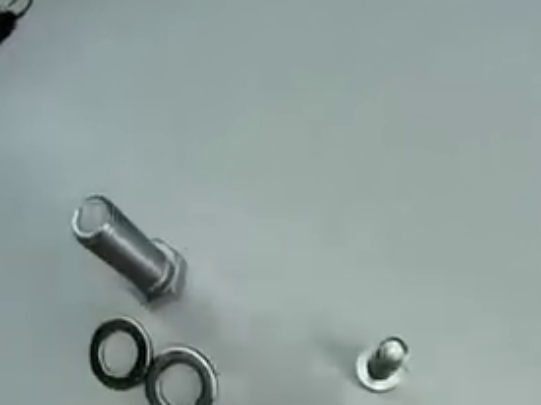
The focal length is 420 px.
Looking at this photo, what's the depth of point (x=83, y=164)? No need to be exact. Answer: The depth is 25 centimeters.
How far away from the viewer does point (x=492, y=221) sit? No need to be exact. Answer: Depth: 19 centimeters.
Let me know the depth of point (x=36, y=231). No need to be exact. Answer: About 23 centimeters.
